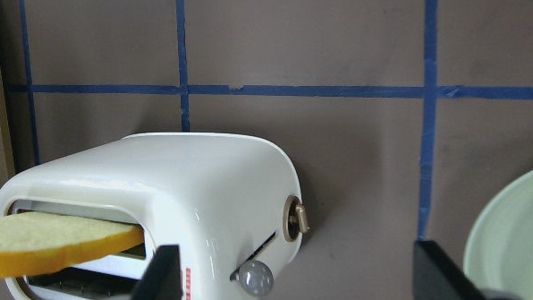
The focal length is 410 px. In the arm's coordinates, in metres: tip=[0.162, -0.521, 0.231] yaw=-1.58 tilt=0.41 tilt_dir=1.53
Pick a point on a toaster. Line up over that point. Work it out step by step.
Toaster: at (217, 197)
Where the gripper would land: (379, 149)
Error right in the image ≈ -0.091 m
Error up in the image ≈ -0.015 m
Image right, in the arm's axes = (cos(yaw), sin(yaw)) = (cos(-1.58), sin(-1.58)) = (-0.009, -1.000)
Image up, in the arm's axes = (-sin(yaw), cos(yaw)) = (1.000, -0.009)
Move = error right * image right + error up * image up = -0.091 * (-0.009, -1.000) + (-0.015) * (1.000, -0.009) = (-0.014, 0.091) m
Goal = tip + move = (0.162, -0.521) + (-0.014, 0.091) = (0.148, -0.430) m
Distance to move = sqrt((-0.014)^2 + 0.091^2) = 0.092 m
Lined up before moving (within 0.02 m)? 0.092 >= 0.02, so no
